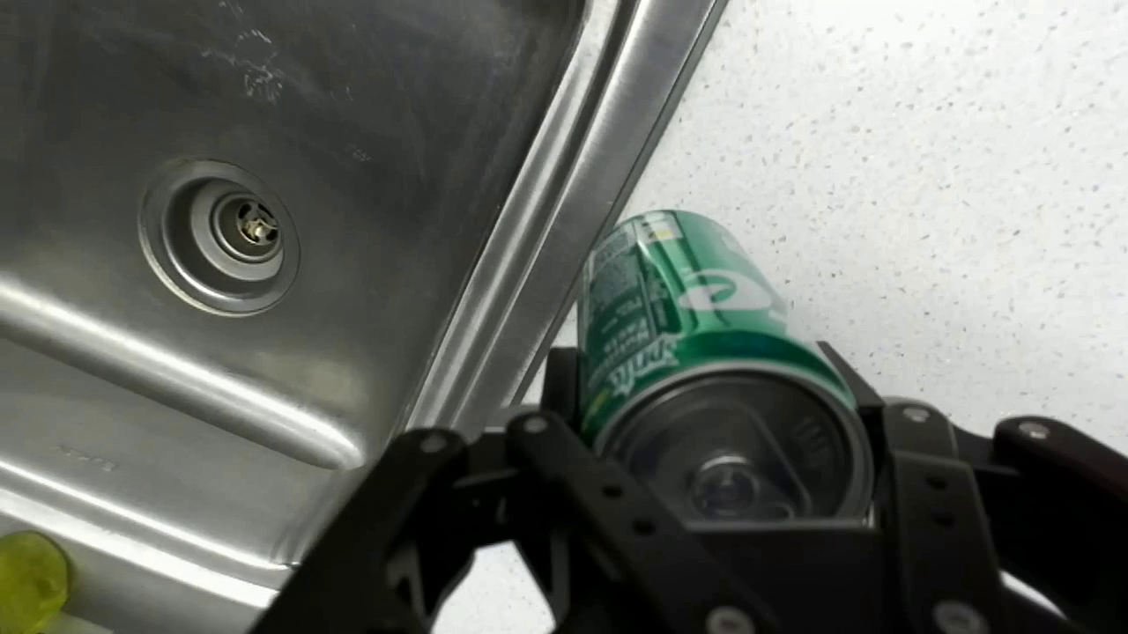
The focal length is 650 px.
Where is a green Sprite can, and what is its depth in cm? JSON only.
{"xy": [718, 408], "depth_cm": 12.9}
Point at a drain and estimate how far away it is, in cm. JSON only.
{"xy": [217, 225], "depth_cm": 45.9}
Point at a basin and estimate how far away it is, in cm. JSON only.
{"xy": [319, 179], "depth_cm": 43.1}
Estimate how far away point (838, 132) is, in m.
0.296
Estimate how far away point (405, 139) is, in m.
0.416
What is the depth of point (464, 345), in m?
0.316
